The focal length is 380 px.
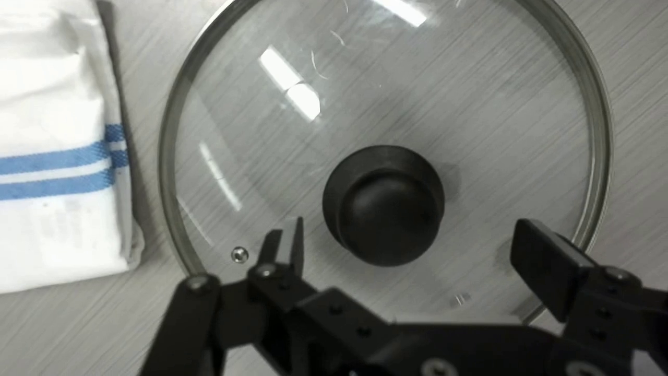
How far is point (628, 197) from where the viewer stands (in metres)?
0.221

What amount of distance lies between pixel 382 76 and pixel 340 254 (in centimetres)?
10.7

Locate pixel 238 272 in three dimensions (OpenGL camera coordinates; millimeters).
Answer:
(-61, -52, -241)

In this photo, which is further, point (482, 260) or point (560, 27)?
point (482, 260)

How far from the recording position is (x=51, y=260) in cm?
22.0

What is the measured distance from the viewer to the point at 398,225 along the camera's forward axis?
15.8cm

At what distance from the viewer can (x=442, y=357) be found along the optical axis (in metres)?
0.076

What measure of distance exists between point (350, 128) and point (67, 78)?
14.5 centimetres

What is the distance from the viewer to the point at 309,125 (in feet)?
0.697

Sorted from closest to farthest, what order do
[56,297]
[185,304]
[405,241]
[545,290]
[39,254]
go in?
[185,304], [545,290], [405,241], [39,254], [56,297]

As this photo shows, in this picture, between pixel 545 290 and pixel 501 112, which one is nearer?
pixel 545 290

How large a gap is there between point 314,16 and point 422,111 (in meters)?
0.076

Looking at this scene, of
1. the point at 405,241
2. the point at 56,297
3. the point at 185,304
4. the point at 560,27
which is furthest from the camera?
the point at 56,297

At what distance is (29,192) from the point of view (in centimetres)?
21.1

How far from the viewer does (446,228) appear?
0.228 metres

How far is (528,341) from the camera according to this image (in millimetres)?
91

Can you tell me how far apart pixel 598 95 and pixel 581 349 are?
0.173 metres

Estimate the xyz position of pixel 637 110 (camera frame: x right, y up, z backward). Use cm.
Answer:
(16.2, 4.2, -20.6)

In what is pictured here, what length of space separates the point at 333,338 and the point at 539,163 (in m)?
0.181

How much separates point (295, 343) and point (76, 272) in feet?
0.606

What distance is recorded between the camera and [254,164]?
220mm

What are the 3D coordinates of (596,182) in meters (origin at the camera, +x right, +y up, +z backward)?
(0.148, 0.004, -0.217)

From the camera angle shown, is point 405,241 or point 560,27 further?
point 560,27
